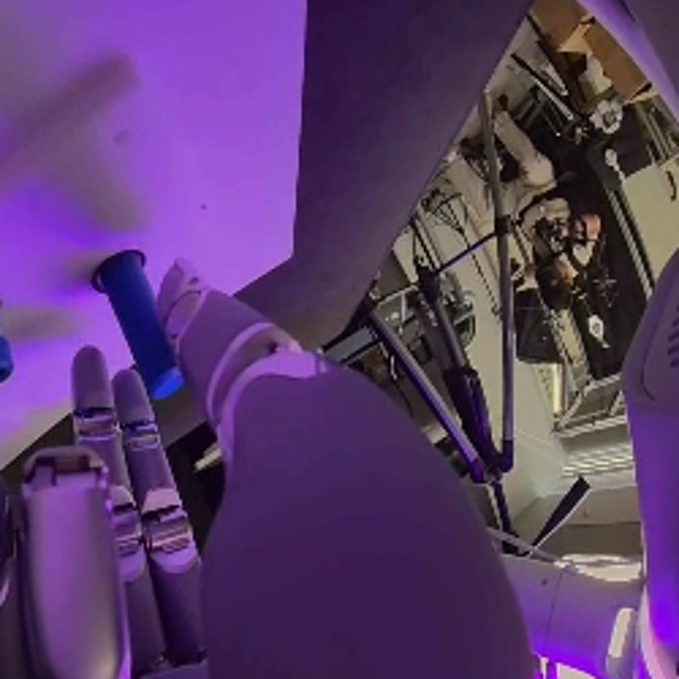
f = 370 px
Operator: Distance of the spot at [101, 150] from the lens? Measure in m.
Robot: Roughly 0.083 m.
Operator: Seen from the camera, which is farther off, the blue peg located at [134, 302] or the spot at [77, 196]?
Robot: The blue peg located at [134, 302], I'd say.
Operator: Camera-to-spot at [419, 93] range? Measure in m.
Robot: It's 0.181 m away.
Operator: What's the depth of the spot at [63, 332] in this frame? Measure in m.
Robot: That's 0.125 m.
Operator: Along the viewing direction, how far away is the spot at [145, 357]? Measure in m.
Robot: Around 0.110 m.
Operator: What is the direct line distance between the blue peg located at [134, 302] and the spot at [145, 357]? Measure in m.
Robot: I get 0.017 m.
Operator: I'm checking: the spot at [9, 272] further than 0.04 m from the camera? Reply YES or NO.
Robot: YES
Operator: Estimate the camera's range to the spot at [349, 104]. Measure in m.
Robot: 0.156 m or so.
